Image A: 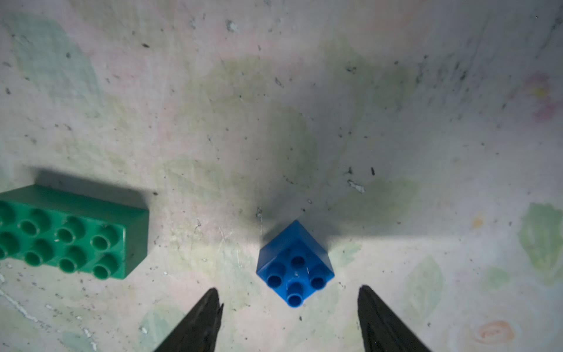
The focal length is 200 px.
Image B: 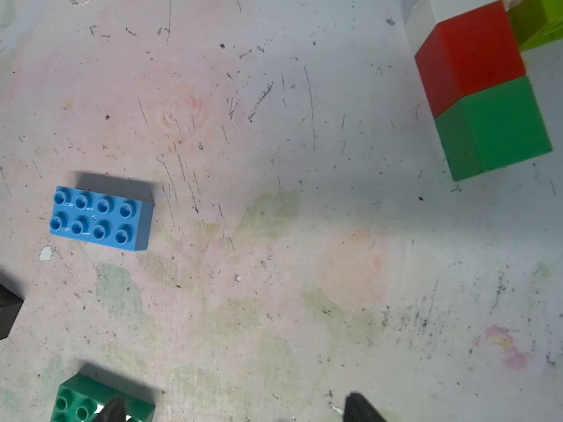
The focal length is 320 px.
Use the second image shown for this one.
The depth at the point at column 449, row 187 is 8.6 in.
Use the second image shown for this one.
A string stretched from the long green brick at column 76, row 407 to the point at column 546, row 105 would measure 13.5 in.
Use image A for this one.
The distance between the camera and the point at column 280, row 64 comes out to 3.9 in.
